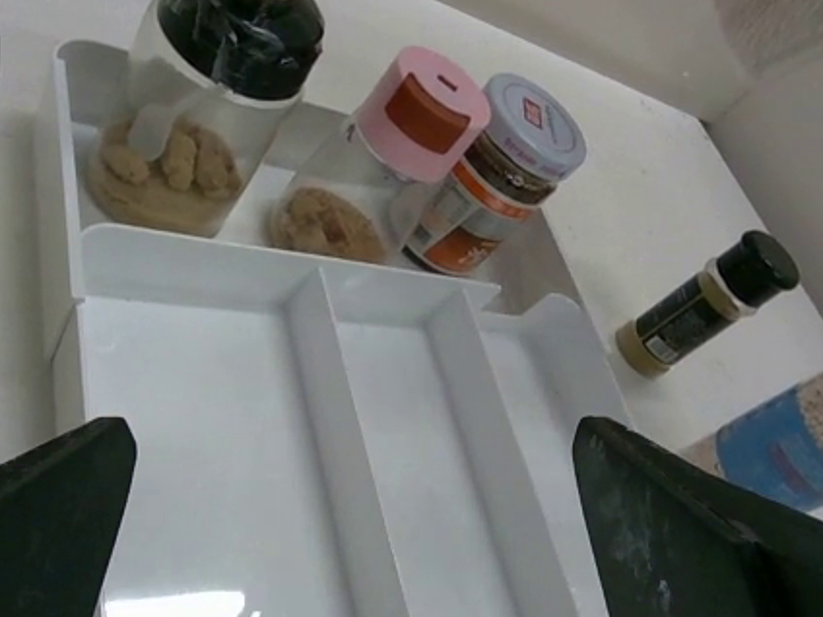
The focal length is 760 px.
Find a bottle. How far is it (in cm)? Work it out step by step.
Pixel: (757, 270)
Edge pixels: (626, 356), (785, 250)
Size in the image = √((785 - 626)² + (356 - 250)²) = 191 px
Real size ≈ 10.8 cm
Distance = focal length × real size / size in the image = 760 × 10.8 / 191 = 43.0 cm
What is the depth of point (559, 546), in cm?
35.4
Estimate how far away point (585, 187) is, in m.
0.583
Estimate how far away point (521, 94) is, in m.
0.371
